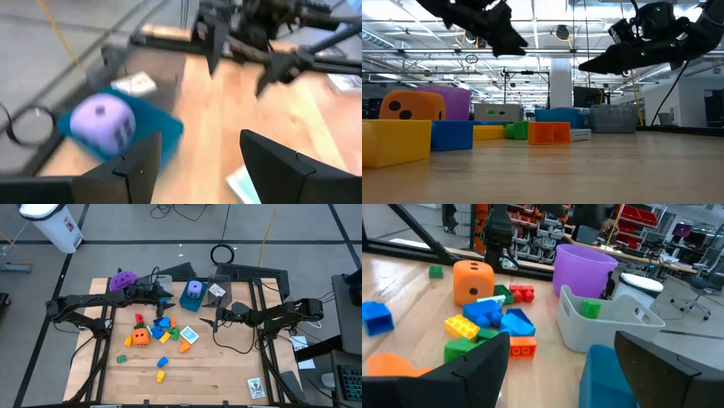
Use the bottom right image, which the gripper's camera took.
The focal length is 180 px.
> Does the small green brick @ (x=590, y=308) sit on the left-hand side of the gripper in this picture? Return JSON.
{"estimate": false}
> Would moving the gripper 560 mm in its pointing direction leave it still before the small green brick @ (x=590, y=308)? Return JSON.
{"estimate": false}
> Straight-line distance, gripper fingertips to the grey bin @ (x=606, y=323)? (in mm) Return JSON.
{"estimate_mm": 224}
